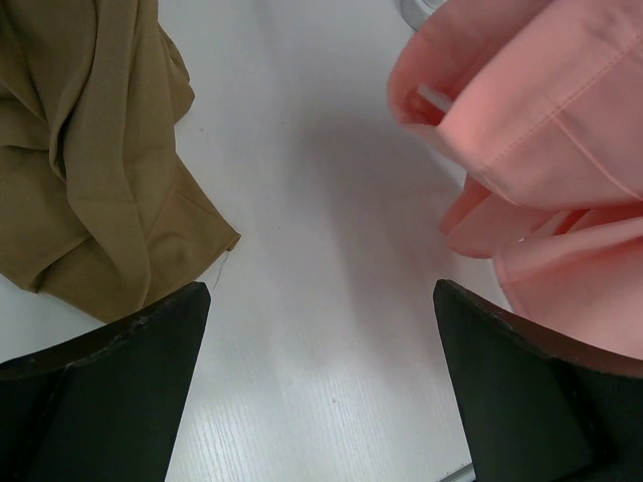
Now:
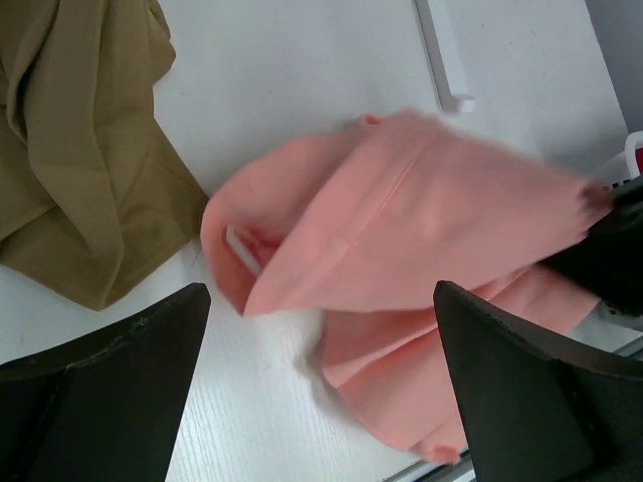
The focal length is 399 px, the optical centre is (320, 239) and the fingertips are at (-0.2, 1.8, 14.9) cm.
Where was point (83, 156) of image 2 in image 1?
[115, 191]
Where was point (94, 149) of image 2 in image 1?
[124, 184]
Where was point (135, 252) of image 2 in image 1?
[161, 277]
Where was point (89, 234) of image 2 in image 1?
[120, 261]
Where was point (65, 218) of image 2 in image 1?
[99, 247]
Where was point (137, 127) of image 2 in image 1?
[161, 162]
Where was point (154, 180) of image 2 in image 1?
[177, 209]
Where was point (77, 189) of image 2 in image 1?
[109, 220]
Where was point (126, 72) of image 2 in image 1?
[150, 115]
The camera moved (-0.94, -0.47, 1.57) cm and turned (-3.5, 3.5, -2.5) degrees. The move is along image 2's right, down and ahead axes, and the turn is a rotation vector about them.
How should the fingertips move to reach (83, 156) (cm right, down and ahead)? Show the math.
In image 1: (115, 191)
Lens distortion: small
Corrected for the turn = (115, 191) rotated by (3.5, -3.5, 2.5) degrees = (84, 154)
Shift in y = 154 − 156 = -2 px, too small to triangulate
Depth ≈ 23.4 cm
Right of the camera = (x − centre x) × depth ÷ focal length = (83 − 320) × 23.4 ÷ 399 = -13.9 cm
Down from the camera = (y − centre y) × depth ÷ focal length = (156 − 239) × 23.4 ÷ 399 = -4.9 cm
From the fingertips = (right, down, depth) − fingertips = (-13.9, -4.9, 23.4) − (-0.2, 1.8, 14.9) = (-13.7, -6.7, 8.5) cm
Between the fingers? no
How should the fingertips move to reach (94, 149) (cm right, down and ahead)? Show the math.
In image 1: (124, 184)
Lens distortion: small
Corrected for the turn = (124, 184) rotated by (3.5, -3.5, 2.5) degrees = (94, 147)
Shift in y = 147 − 149 = -2 px, too small to triangulate
Depth ≈ 22.9 cm
Right of the camera = (x − centre x) × depth ÷ focal length = (94 − 320) × 22.9 ÷ 399 = -13.0 cm
Down from the camera = (y − centre y) × depth ÷ focal length = (149 − 239) × 22.9 ÷ 399 = -5.2 cm
From the fingertips = (right, down, depth) − fingertips = (-13.0, -5.2, 22.9) − (-0.2, 1.8, 14.9) = (-12.8, -7.0, 8.0) cm
Between the fingers? no
